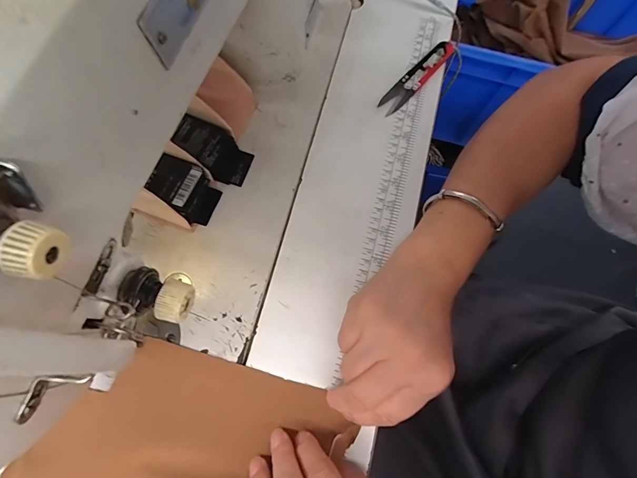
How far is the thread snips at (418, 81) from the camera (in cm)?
37.1
